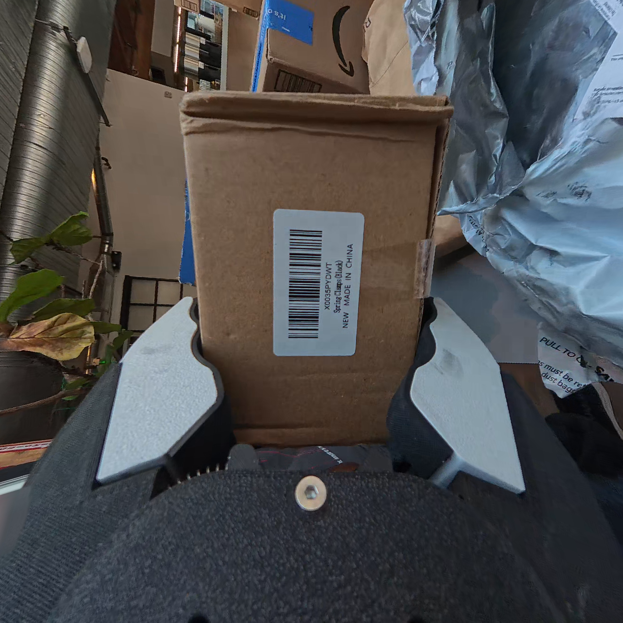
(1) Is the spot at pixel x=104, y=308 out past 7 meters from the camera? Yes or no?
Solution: No.
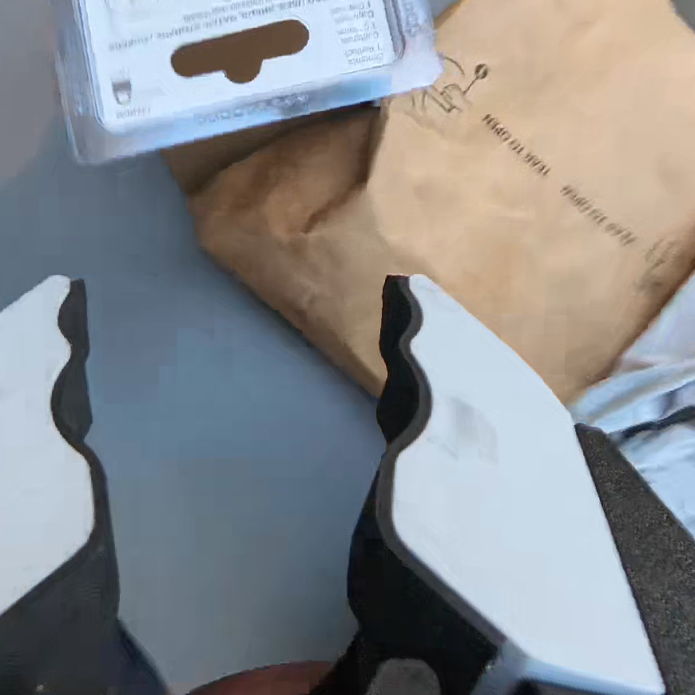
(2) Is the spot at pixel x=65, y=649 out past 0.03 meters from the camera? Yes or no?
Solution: Yes.
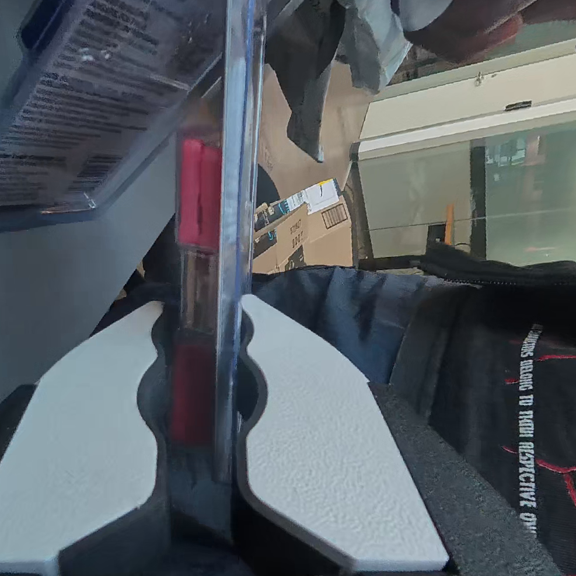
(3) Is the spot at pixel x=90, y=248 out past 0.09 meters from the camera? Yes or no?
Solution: Yes.
